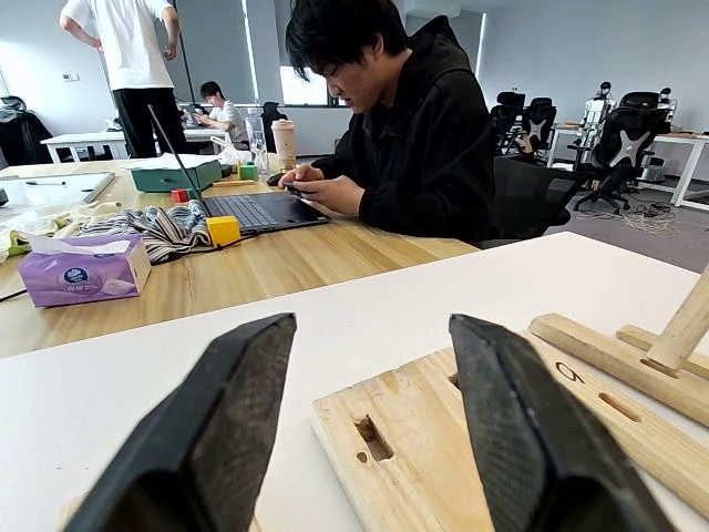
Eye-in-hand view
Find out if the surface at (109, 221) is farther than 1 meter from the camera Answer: no
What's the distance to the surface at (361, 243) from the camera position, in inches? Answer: roughly 24.2 inches
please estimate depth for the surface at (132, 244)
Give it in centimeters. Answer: roughly 44.5 centimeters
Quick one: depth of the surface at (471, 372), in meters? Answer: roughly 0.083 meters
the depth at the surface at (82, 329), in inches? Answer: roughly 14.8 inches
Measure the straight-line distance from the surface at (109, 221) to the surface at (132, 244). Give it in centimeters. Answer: roughly 18.2 centimeters
